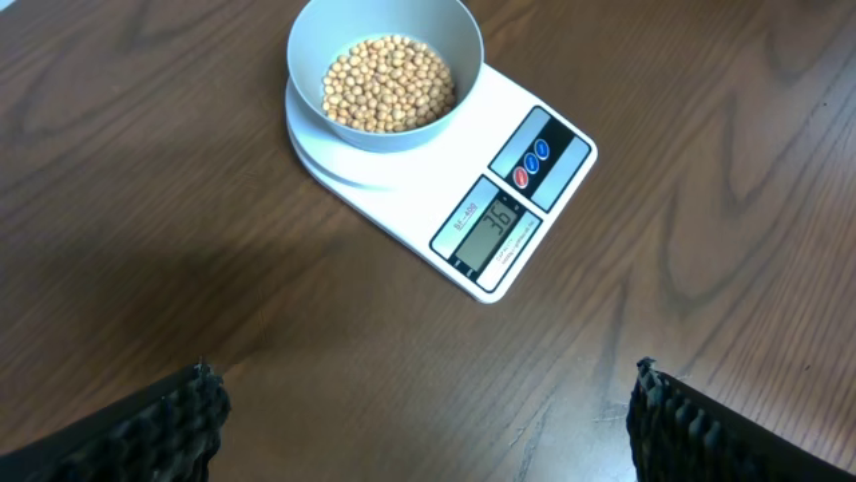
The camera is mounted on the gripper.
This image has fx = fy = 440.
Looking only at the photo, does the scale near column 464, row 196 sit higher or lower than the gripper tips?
Higher

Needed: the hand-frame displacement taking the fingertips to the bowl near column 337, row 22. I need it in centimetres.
Left: 6.3 cm, up: 7.7 cm and forward: 25.7 cm

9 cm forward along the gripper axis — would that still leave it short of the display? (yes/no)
Yes

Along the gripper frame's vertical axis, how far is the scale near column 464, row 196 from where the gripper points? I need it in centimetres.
Down: 3.4 cm

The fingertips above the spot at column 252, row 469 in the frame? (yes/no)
Yes

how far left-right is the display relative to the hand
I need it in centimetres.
Right: 4.1 cm

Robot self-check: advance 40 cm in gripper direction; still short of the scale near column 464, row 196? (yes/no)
No

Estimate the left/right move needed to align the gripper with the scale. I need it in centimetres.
Right: 2.4 cm

